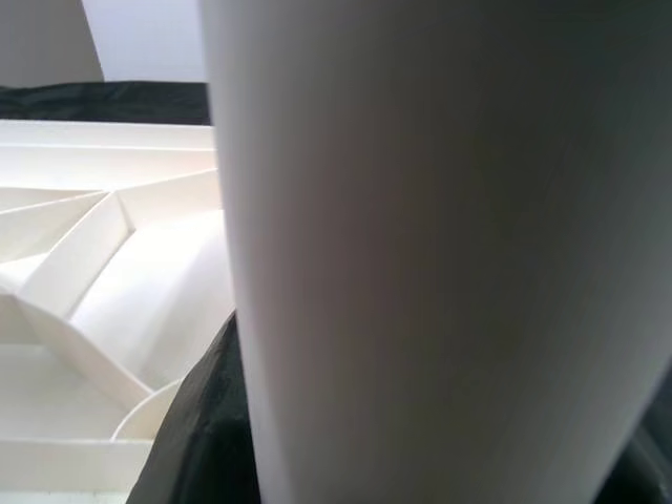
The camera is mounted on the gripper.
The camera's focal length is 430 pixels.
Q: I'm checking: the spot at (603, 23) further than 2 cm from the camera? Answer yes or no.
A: Yes.
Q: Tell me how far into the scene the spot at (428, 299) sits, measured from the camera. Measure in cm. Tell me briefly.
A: The z-distance from the camera to the spot at (428, 299) is 5.4 cm.
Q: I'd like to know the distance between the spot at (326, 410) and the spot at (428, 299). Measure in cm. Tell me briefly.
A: As the crow flies, the spot at (326, 410) to the spot at (428, 299) is 2.4 cm.
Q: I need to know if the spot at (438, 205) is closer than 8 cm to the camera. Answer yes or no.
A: Yes.
